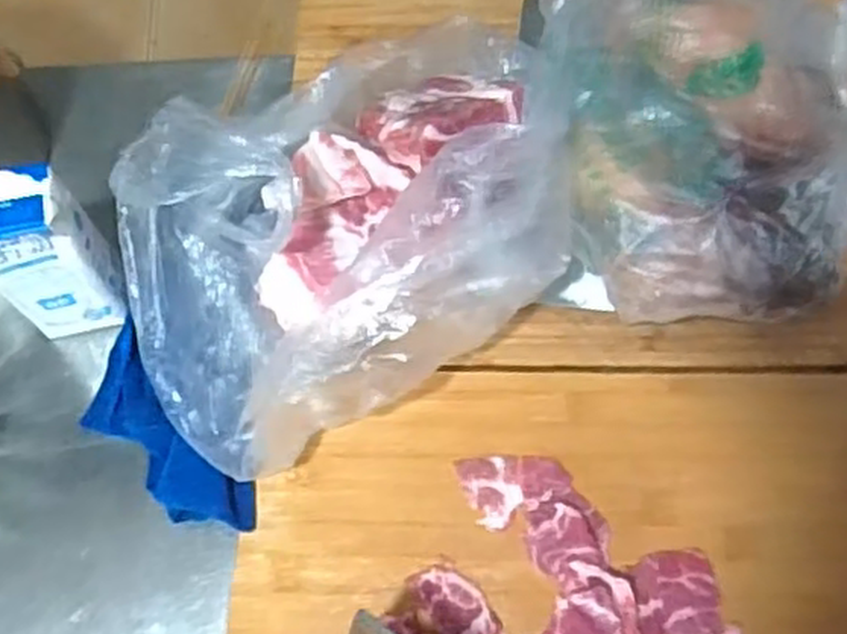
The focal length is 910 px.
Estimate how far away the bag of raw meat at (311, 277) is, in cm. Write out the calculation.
Opposite edges: (130, 313), (568, 190)
Actual size ≈ 25.4 cm
Size in pixels = √((568 - 130)² + (313 - 190)²) = 455 px
Distance from the camera = focal length × actual size / size in pixels = 910 × 25.4 / 455 = 50.8 cm
